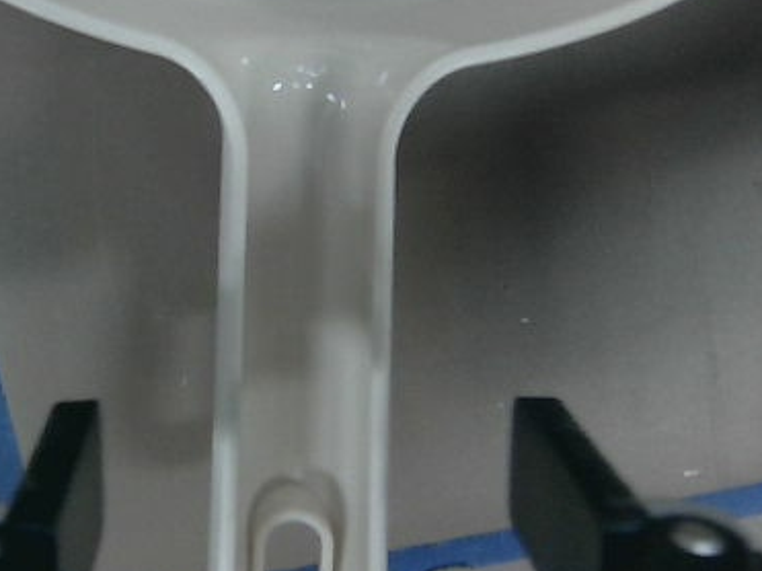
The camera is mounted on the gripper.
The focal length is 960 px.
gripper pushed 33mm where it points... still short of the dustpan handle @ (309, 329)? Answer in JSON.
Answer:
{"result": false}
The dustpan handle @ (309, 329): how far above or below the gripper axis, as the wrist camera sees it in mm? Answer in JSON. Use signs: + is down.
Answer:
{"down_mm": -12}
